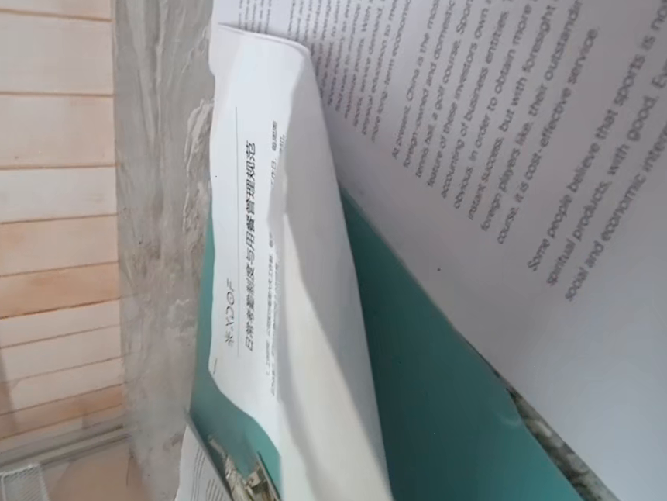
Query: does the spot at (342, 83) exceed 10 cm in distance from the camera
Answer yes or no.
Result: Yes.
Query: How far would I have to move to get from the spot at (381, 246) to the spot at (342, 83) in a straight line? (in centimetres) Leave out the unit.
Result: 6.0
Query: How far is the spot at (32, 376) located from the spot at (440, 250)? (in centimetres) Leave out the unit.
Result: 74.7
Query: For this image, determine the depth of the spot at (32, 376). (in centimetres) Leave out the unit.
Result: 72.7
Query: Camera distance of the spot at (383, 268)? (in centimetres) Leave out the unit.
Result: 20.0
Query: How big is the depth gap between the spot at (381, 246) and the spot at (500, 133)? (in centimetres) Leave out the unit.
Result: 5.0
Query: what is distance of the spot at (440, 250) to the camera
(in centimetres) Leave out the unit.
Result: 17.4
